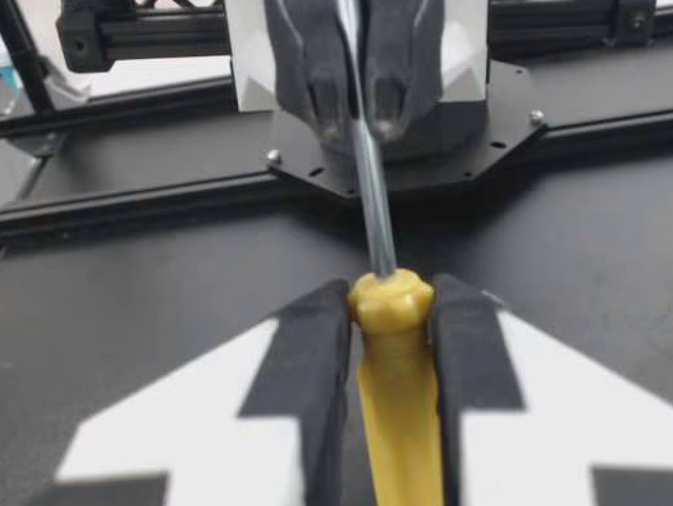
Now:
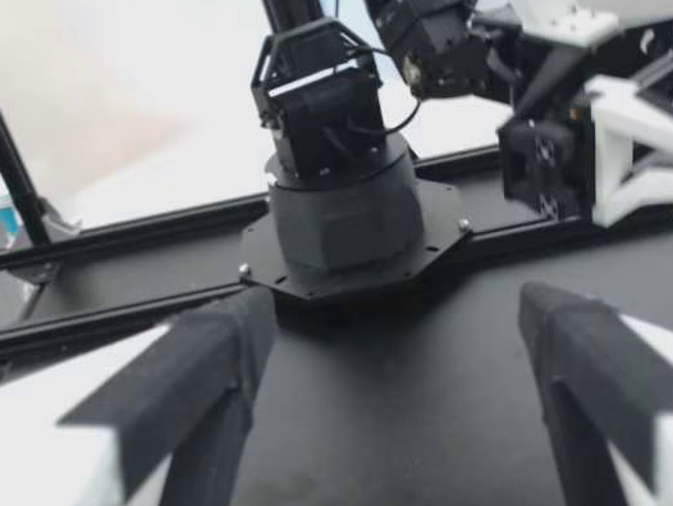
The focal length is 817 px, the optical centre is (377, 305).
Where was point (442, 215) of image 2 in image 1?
[511, 105]
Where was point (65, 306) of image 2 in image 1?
[71, 184]
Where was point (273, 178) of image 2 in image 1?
hidden
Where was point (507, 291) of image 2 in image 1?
[580, 199]
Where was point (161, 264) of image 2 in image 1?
[180, 142]
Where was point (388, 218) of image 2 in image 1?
[449, 104]
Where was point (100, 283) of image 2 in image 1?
[112, 159]
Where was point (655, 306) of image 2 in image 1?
out of view
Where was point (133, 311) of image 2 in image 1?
[145, 198]
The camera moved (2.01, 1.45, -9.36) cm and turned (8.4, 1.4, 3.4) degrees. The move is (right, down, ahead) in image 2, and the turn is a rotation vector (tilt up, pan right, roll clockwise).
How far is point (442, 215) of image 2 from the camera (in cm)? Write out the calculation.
Match in image 1: (511, 105)
Lens distortion: small
With the camera's turn undone = (511, 105) rotated by (-8.4, -1.4, -3.4) degrees = (479, 222)
Shift in x = 479 - 442 = 37 px
Pixels from centre = 479 - 377 = 102 px
Depth = (focal length * move right - pixels from centre * move ahead) / shift = (817 * 2.01 - 102 * (-9.36)) / 37 = (1642.17 - (-954.72)) / 37 = 2596.89 / 37 = 70.2 cm
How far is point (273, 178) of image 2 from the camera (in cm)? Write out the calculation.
Match in image 1: hidden, so can't triangulate
Depth by eye: about 65.6 cm
